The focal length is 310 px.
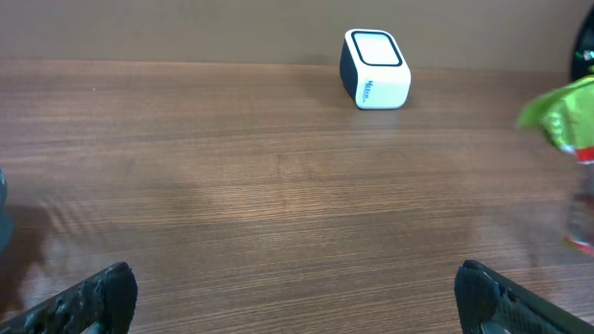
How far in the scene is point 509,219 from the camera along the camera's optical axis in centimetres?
33.8

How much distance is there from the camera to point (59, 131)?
37.9 cm

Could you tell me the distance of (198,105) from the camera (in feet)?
1.495

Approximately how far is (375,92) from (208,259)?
0.346 metres

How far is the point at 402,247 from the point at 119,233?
10.21 inches

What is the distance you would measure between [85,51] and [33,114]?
7.22 inches

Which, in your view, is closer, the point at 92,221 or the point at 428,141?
the point at 92,221

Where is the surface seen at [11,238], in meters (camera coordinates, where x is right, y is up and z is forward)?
(-0.241, -0.060, 0.261)

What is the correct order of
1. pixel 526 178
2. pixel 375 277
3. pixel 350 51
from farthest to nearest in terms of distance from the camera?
1. pixel 350 51
2. pixel 526 178
3. pixel 375 277

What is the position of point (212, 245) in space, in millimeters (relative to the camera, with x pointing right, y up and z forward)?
(-75, -69, 276)

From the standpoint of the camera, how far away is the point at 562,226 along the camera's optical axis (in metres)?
0.337

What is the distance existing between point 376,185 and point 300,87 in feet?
0.807

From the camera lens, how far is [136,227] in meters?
0.282

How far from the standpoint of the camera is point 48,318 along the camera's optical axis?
0.063m

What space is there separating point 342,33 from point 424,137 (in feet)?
0.878

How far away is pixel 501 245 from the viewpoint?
0.308 meters

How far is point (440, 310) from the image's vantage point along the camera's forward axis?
0.249 metres

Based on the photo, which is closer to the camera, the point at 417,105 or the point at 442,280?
the point at 442,280

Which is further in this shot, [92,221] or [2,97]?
[2,97]

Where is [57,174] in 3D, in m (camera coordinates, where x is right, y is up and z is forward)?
(-0.251, -0.008, 0.324)

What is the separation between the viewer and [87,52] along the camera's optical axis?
1.734 feet

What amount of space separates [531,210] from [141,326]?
1.329 feet

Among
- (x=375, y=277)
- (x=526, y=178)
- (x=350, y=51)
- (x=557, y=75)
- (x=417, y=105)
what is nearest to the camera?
(x=375, y=277)
